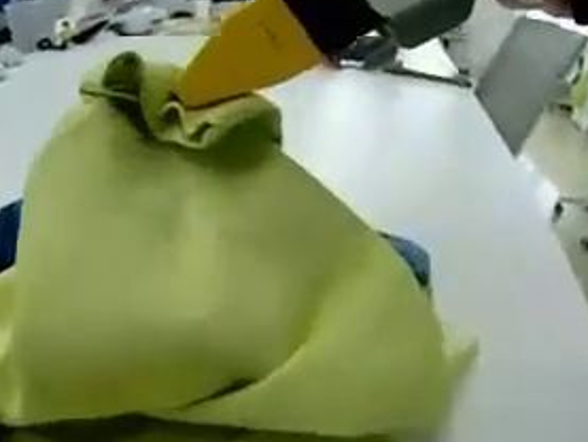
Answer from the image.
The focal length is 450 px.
The range from the camera to the garment at x=183, y=317 is 10.8 cm.
The distance of the point at x=181, y=256 from the point at x=470, y=122 is about 47.1 cm.
Seen from the camera, of the point at x=181, y=256 and the point at x=221, y=143 the further one is the point at x=221, y=143.
The z-distance from the camera to the point at x=485, y=428 is 14.4 cm.
The straight-line distance between the garment at x=183, y=317 and the point at x=221, y=143 is 6.1 cm.
